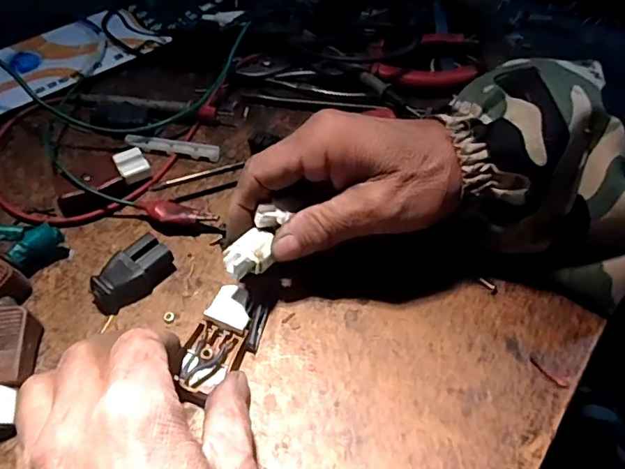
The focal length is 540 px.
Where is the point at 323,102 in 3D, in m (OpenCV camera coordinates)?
(0.008, -0.098, 0.399)

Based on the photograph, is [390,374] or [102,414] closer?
[102,414]

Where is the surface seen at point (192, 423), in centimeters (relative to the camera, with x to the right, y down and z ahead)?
(-6.0, 9.5, 27.0)

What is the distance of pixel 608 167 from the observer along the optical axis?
0.263 meters

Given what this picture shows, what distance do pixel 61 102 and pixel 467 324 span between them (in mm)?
334

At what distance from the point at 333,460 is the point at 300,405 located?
3.1 centimetres

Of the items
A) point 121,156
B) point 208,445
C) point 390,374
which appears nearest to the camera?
point 208,445

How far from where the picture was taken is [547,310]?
0.987ft

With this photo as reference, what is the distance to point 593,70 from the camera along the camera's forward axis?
0.277 metres

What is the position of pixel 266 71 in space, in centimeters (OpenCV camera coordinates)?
(-3.6, -12.6, 41.2)

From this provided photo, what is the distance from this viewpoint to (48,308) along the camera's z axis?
0.308 metres

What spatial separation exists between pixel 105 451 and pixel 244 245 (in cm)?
12.6

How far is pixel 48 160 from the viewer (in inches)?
14.64

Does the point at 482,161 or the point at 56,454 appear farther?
the point at 482,161

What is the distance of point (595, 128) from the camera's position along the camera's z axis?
0.261m

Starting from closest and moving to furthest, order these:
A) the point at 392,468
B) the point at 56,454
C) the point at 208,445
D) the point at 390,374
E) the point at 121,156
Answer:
the point at 56,454 → the point at 208,445 → the point at 392,468 → the point at 390,374 → the point at 121,156

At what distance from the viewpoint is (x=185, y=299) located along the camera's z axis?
1.016ft

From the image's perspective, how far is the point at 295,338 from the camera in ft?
0.969

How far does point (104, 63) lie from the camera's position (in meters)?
0.426

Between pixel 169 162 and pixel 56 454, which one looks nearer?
pixel 56 454

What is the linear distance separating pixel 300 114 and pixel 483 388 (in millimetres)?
229

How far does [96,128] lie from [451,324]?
0.268 meters

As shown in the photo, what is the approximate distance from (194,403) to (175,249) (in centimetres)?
9.8
